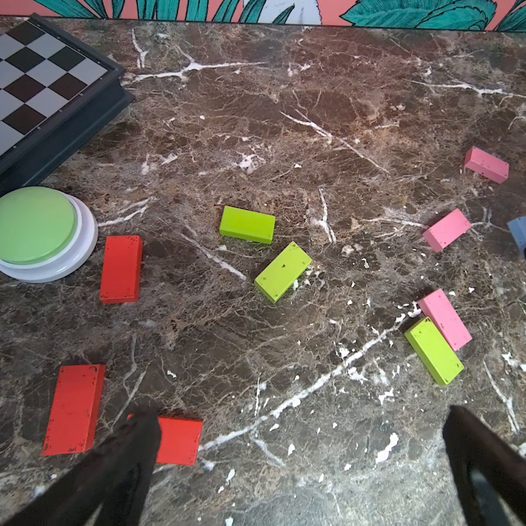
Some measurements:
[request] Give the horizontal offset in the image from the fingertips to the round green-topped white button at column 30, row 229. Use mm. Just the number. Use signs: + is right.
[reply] -240
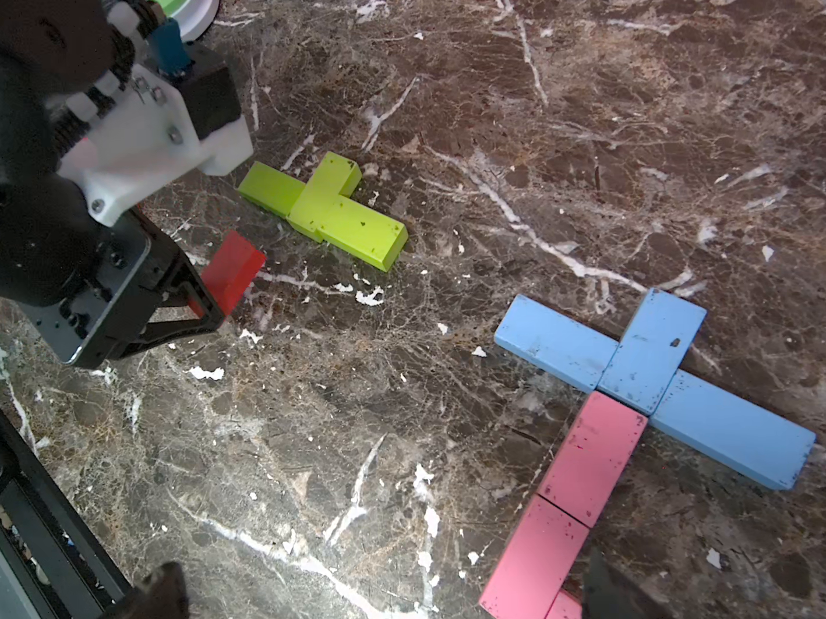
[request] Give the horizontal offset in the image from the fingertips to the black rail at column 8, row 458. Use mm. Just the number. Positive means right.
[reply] -311
